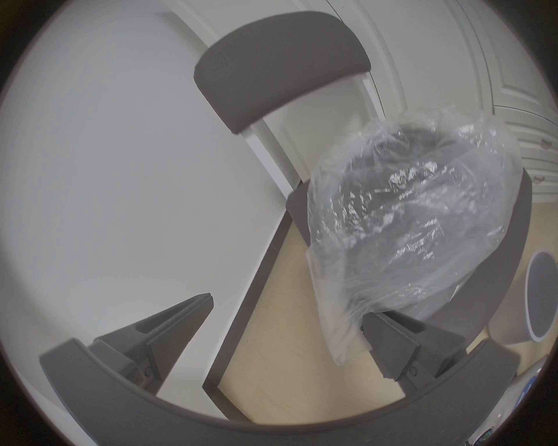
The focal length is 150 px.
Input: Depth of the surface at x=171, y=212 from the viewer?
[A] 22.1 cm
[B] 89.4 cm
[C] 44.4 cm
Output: C
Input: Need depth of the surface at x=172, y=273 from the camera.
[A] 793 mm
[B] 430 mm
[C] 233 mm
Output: B
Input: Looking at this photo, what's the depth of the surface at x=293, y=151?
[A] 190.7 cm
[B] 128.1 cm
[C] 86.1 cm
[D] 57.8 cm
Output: D
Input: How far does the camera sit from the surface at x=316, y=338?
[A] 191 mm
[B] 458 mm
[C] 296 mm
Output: B
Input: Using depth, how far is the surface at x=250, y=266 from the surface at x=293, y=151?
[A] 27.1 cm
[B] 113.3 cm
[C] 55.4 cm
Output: C
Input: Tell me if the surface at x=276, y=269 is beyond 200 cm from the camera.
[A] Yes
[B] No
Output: B
